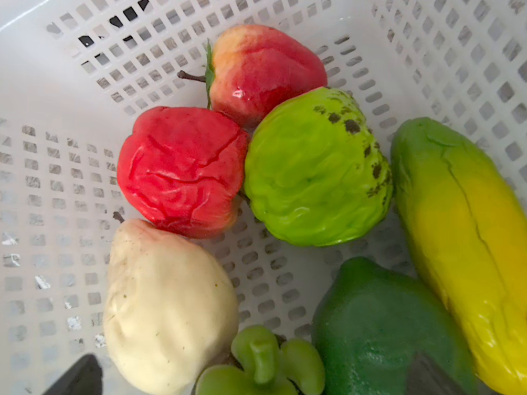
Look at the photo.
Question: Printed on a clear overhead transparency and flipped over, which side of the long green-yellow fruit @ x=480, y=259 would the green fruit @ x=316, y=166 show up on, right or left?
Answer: right

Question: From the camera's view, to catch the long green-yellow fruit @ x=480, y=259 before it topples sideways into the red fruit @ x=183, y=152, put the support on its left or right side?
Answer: left

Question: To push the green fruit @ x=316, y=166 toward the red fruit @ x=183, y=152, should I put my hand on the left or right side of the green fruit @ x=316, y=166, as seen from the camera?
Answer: right

